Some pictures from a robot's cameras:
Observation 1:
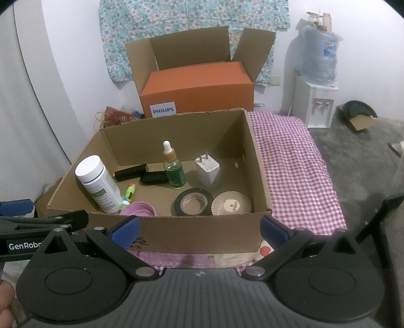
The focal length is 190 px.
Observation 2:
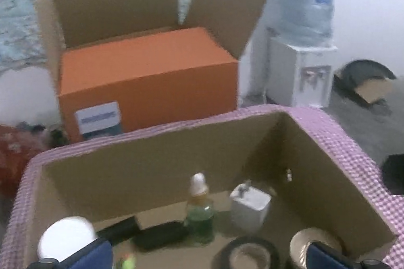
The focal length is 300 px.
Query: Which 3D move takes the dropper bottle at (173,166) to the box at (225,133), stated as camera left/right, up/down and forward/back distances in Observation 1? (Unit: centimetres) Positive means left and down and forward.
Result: [-9.2, -6.4, +3.5]
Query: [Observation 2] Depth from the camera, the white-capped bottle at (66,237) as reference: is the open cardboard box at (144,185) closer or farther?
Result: farther
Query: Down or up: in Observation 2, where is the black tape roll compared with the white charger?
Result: down
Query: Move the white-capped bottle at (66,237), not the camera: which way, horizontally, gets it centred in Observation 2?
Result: right
